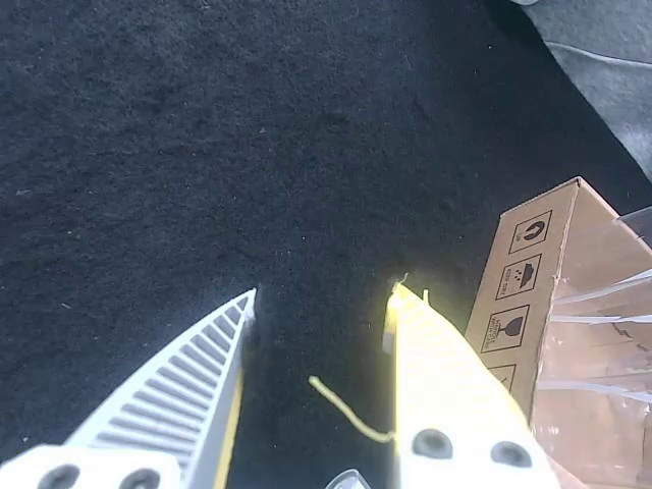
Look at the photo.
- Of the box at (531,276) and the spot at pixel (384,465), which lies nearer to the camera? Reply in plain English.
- Looking at the box at (531,276) and the spot at pixel (384,465), what sits nearer the lens is the spot at pixel (384,465).
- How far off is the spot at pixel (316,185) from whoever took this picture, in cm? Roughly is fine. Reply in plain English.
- The camera sees the spot at pixel (316,185) at a depth of 22 cm.
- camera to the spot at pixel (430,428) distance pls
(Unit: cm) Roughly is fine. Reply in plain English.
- The spot at pixel (430,428) sits 8 cm from the camera.
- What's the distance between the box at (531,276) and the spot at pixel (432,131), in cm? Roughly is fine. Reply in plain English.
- The vector from the box at (531,276) to the spot at pixel (432,131) has a length of 10 cm.
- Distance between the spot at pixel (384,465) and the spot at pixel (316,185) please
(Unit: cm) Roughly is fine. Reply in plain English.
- A string stretched from the spot at pixel (384,465) to the spot at pixel (316,185) would measure 13 cm.
